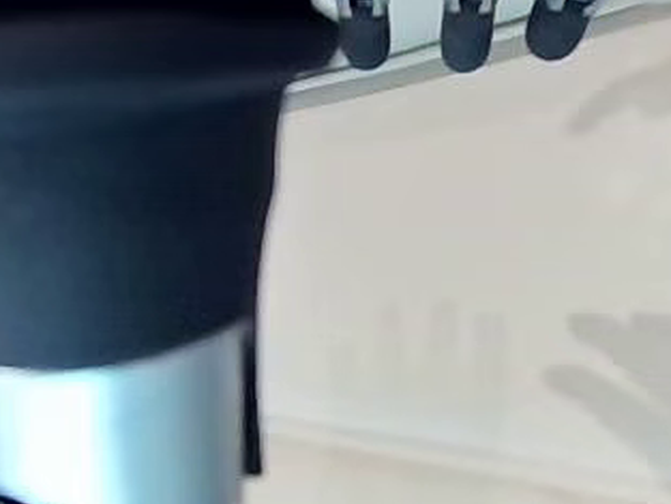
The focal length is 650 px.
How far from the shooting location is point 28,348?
0.06m

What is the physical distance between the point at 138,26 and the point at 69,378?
0.03 m

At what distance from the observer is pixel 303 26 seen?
0.06 meters

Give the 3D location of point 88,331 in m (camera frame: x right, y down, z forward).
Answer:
(-0.024, 0.007, 0.063)

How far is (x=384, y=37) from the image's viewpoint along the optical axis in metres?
0.17

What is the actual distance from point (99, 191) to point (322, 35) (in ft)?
0.09

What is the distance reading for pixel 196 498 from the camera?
7.0 cm

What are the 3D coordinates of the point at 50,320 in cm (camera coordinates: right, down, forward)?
(-2.7, 0.6, 6.2)

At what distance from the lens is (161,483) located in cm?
6.7

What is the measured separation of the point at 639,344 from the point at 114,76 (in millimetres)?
196

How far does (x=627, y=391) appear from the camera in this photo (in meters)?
0.21

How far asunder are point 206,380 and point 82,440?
1.3 cm

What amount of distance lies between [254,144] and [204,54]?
1.3cm

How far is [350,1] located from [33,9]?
105 millimetres

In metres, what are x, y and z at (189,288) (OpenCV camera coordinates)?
(-0.015, 0.004, 0.066)

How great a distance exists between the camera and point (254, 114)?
0.211ft

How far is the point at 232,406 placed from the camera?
0.242ft

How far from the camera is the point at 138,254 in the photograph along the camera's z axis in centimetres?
6.2
